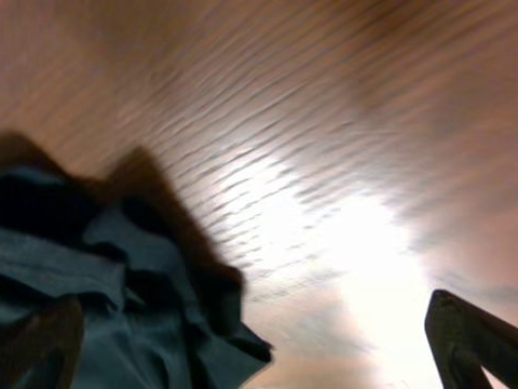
teleop check: sideways distance from claw to the dark fabric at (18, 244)? Reply in plain English. -> Estimate: 10.4 centimetres left.
How far past the fingertips, in the pointing direction, is the dark fabric? Reply in plain English. -> I'd say 5.8 centimetres.
